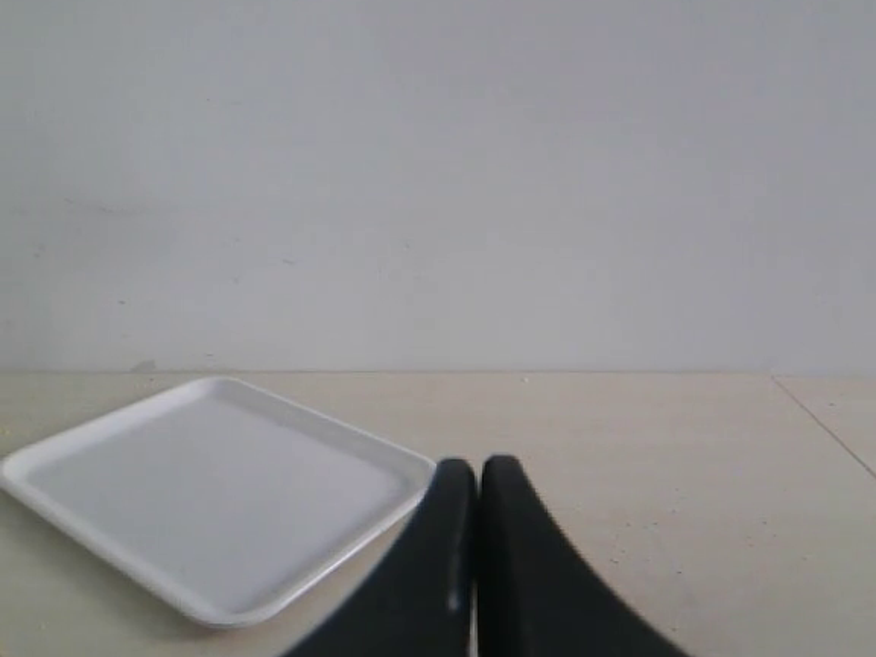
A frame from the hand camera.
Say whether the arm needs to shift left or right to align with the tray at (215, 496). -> left
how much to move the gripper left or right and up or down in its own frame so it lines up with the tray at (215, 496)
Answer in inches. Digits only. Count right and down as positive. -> -6.9, 8.7
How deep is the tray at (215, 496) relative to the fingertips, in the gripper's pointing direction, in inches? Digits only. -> 13.0
